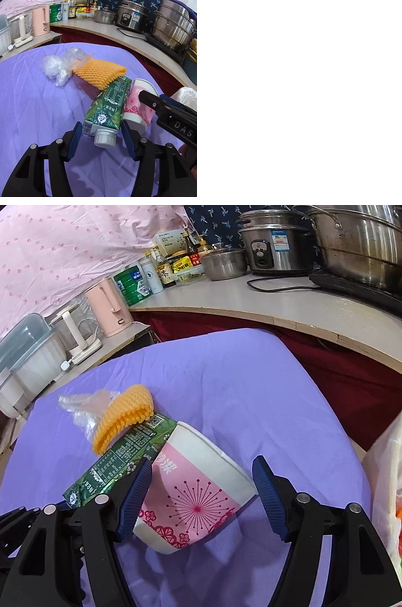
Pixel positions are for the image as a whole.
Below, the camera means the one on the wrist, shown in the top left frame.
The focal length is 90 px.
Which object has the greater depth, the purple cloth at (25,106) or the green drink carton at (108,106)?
purple cloth
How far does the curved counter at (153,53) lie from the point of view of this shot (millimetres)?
345
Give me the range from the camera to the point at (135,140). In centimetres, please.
7.3
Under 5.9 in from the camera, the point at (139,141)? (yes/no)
yes
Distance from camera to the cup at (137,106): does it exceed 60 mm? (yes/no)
yes
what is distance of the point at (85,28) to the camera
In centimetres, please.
41.1
